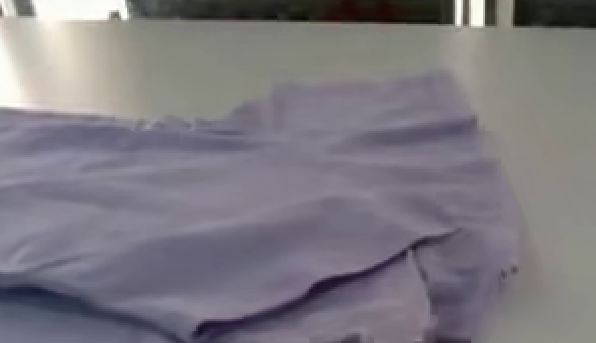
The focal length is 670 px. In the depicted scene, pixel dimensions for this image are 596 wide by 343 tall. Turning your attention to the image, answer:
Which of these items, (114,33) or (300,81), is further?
(114,33)

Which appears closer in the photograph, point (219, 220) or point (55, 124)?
point (219, 220)

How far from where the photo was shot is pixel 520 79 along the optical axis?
1.773ft

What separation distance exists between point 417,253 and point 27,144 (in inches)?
13.08

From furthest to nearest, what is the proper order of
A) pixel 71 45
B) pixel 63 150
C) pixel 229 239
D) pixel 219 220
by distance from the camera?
pixel 71 45
pixel 63 150
pixel 219 220
pixel 229 239

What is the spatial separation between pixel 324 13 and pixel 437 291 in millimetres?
1195

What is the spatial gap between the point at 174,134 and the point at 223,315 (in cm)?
22.3

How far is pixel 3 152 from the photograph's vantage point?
0.526m

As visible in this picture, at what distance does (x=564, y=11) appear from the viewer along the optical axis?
4.212ft

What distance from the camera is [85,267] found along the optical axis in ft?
1.132

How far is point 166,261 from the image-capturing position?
1.126ft

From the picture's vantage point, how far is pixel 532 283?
323 mm

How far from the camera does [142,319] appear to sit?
1.046ft

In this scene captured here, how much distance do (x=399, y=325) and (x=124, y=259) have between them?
144 mm

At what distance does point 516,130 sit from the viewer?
1.535ft

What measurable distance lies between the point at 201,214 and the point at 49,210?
0.099 meters

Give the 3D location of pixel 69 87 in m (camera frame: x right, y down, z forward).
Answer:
(-0.205, -0.075, 0.644)

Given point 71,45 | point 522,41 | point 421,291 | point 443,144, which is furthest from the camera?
point 71,45

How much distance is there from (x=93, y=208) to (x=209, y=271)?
0.123 meters

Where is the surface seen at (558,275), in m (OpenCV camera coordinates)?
(0.133, 0.053, 0.326)

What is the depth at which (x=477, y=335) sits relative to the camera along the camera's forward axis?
0.298m

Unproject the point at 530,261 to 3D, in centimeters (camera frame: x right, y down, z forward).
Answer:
(12.2, 4.7, 33.9)

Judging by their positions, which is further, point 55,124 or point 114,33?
point 114,33
